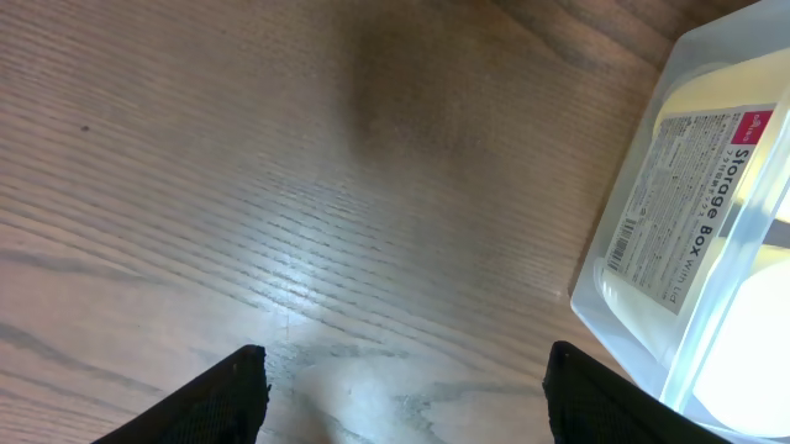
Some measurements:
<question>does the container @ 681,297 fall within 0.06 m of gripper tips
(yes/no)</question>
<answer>No</answer>
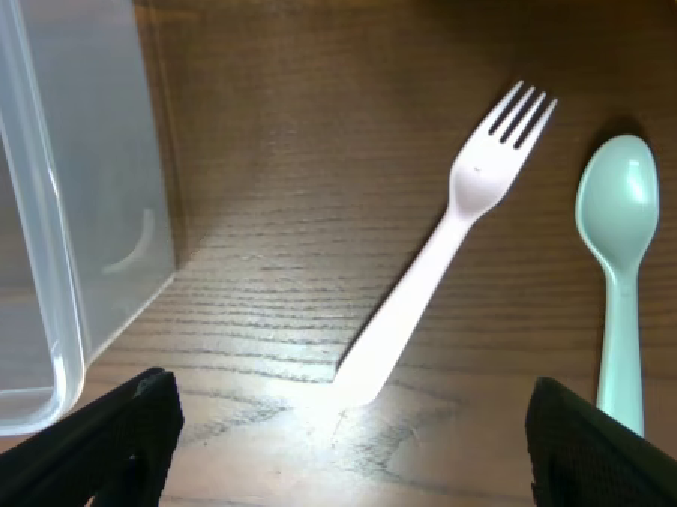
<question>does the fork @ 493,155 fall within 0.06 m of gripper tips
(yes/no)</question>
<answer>No</answer>
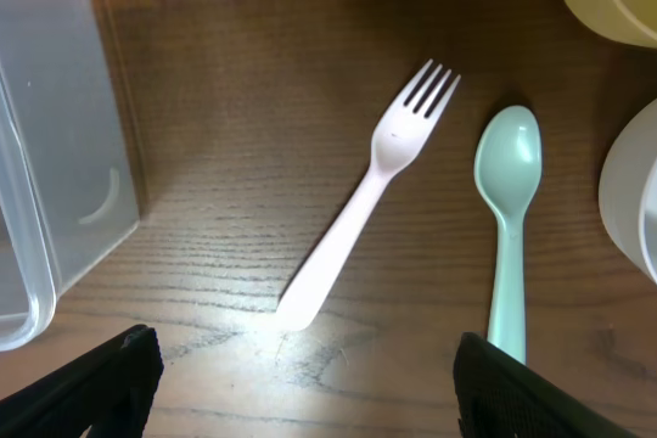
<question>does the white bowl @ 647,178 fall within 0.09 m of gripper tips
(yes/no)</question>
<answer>No</answer>
